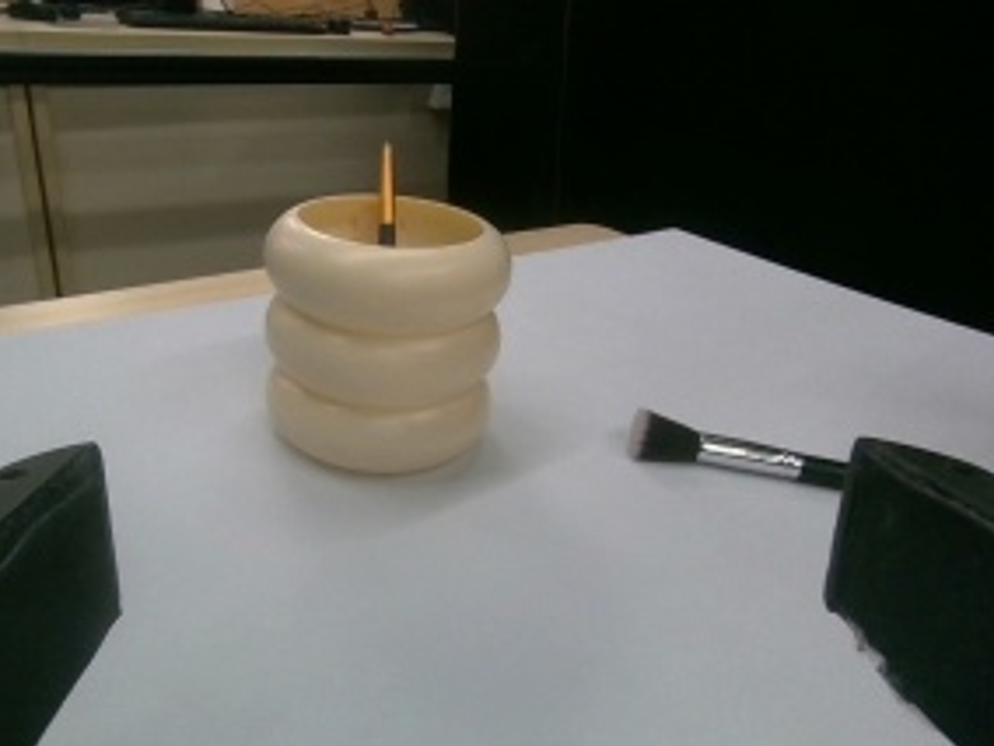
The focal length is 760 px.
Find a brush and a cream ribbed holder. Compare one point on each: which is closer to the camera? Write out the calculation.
Brush: at (666, 443), depth ≈ 34.8 cm
Cream ribbed holder: at (383, 323), depth ≈ 28.5 cm
Compare the depths: 28.5 < 34.8
Closer to the camera: cream ribbed holder
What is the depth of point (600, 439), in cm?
36.7
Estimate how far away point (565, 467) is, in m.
0.34
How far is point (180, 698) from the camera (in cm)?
22.0
